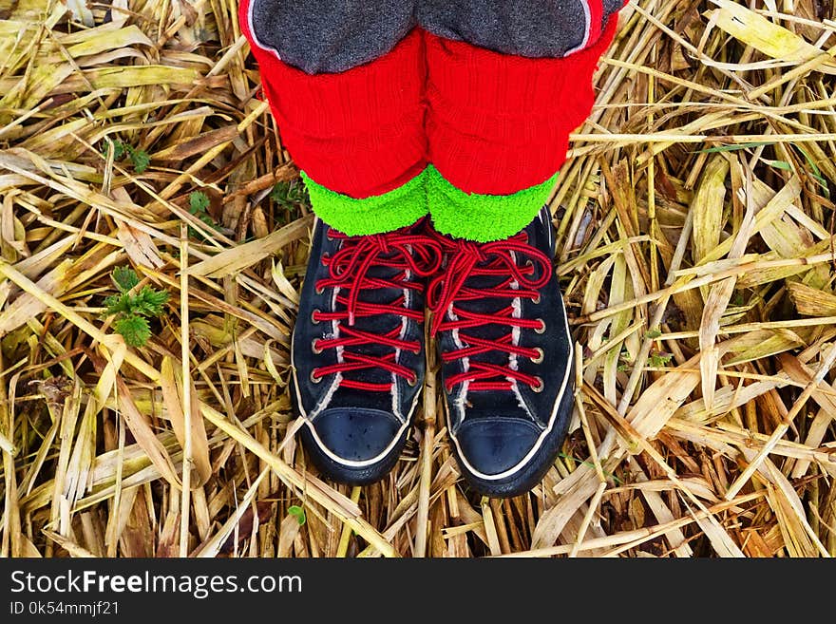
How far into the scene is the green fuzzy sock at (483, 209), counting from the camera (meters)? Return JSON.
Answer:
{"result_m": 0.756}
How far does the camera sit from the black sneaker at (504, 358) (meters)? Return JSON.
Answer:
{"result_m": 0.834}
How much distance separates the camera from the sneaker toe cap at (356, 433) (meters)? Return JSON.
Answer:
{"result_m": 0.806}
quick q: the point at (799, 280) farther from cam than the point at (462, 122)? Return JSON.
Answer:
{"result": true}
